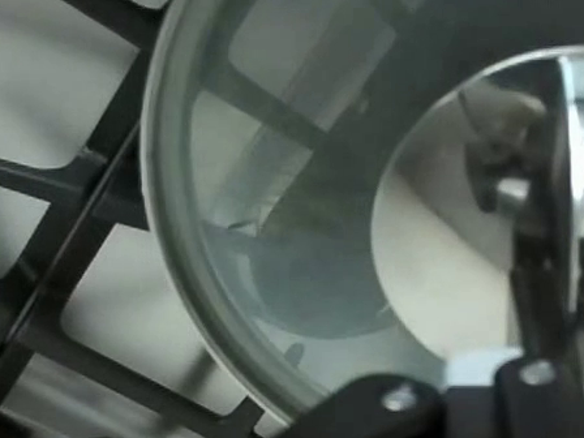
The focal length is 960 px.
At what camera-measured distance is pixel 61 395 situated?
1.618 feet

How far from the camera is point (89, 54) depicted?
16.81 inches

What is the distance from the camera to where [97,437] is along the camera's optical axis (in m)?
0.464

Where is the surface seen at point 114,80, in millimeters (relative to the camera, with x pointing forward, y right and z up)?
(430, -76, 60)

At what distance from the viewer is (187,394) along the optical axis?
513mm

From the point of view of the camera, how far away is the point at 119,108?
39.9cm

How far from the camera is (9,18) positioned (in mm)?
429

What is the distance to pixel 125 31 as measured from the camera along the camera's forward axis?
0.351 meters

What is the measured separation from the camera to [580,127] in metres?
0.154

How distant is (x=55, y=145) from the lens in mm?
452

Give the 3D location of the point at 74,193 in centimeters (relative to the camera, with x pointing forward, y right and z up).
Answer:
(39.3, -8.5, 1.0)
